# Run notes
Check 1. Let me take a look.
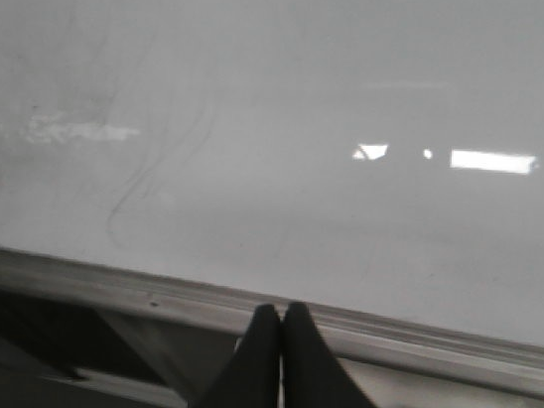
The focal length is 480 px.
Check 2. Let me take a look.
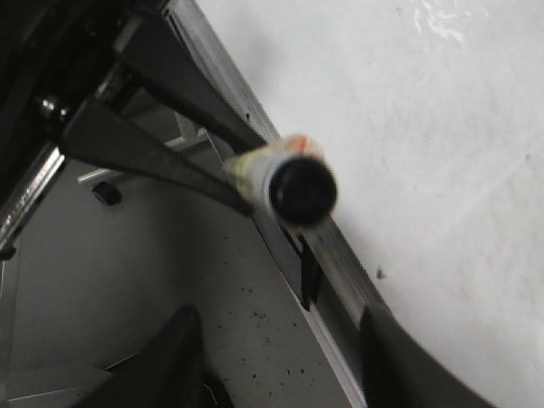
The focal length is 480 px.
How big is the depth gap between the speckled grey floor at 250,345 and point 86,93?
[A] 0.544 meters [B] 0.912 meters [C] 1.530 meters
[B] 0.912 meters
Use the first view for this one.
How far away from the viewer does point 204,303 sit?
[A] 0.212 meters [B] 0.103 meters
[A] 0.212 meters
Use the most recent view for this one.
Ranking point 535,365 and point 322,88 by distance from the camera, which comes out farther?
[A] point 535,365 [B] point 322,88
[B] point 322,88
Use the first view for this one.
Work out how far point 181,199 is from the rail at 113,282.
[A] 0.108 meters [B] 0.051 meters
[B] 0.051 meters
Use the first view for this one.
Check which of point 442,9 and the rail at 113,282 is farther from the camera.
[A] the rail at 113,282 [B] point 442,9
[A] the rail at 113,282
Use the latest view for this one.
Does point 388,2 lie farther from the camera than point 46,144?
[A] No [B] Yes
[B] Yes
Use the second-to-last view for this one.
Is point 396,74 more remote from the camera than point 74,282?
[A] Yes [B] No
[B] No
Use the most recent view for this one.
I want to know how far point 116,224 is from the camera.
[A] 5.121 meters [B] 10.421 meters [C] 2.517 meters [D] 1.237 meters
[D] 1.237 meters
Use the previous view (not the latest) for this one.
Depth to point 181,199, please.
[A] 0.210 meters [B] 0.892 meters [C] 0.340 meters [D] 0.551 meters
[A] 0.210 meters
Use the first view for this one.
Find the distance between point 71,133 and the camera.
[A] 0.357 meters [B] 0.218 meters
[B] 0.218 meters
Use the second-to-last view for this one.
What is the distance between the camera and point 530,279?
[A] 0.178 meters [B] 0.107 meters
[A] 0.178 meters
